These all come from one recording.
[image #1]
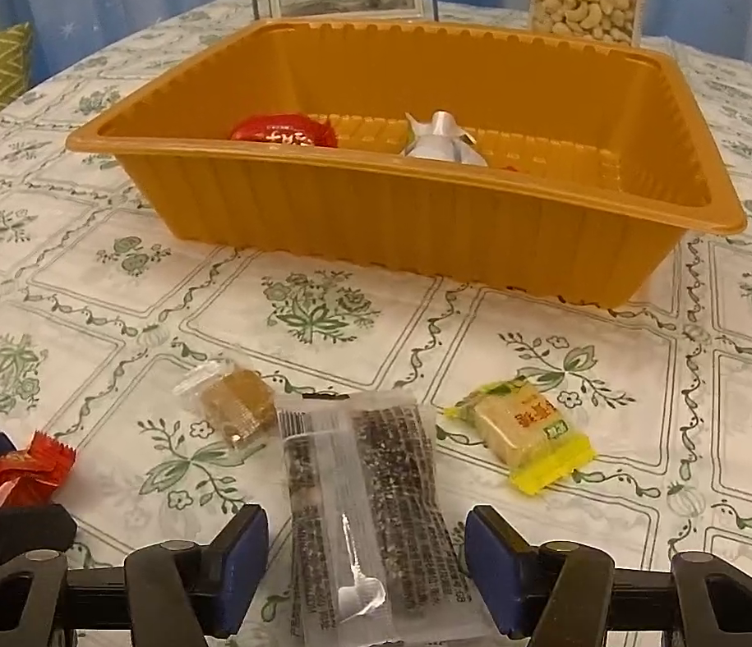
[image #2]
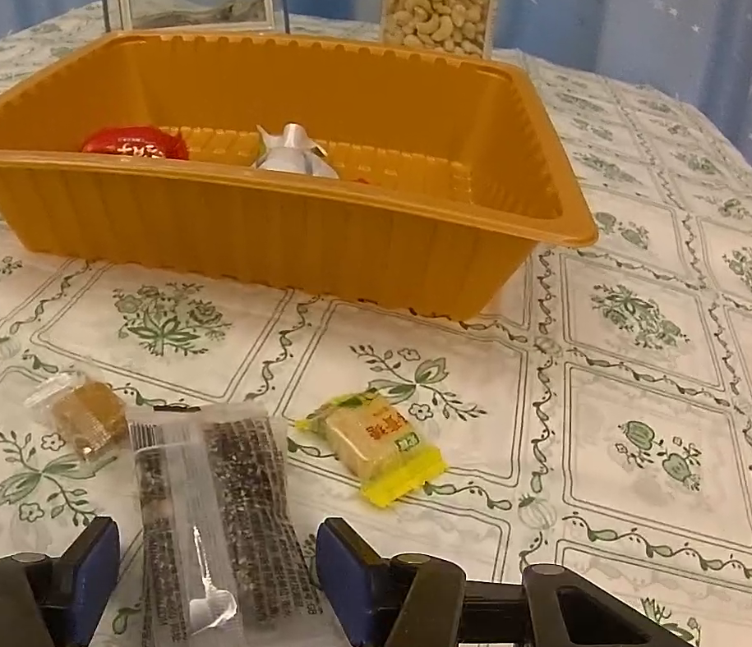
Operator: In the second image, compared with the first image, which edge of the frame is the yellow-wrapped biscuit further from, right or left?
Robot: right
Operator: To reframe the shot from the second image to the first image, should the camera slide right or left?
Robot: left
